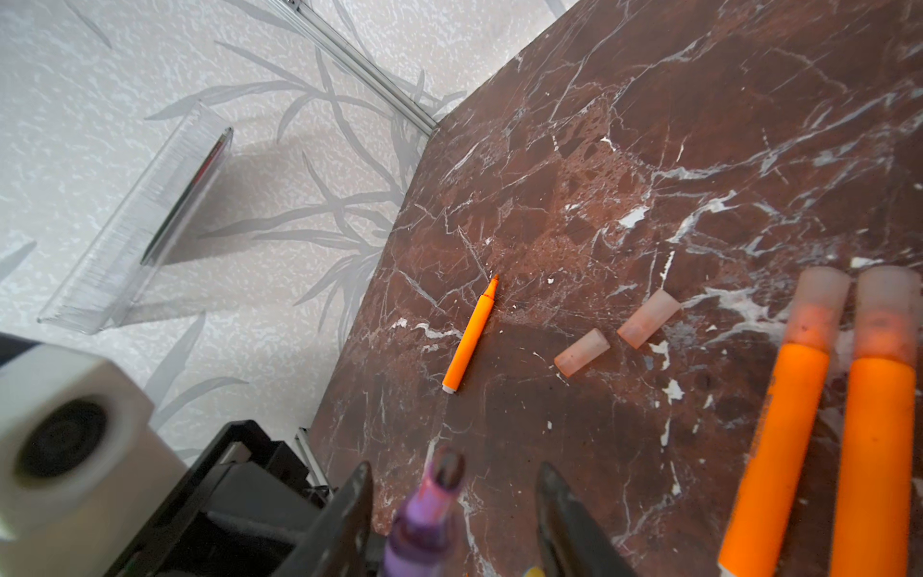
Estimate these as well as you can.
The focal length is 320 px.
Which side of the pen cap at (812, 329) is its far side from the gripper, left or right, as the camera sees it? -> right
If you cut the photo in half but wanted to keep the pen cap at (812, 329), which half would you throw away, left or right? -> left
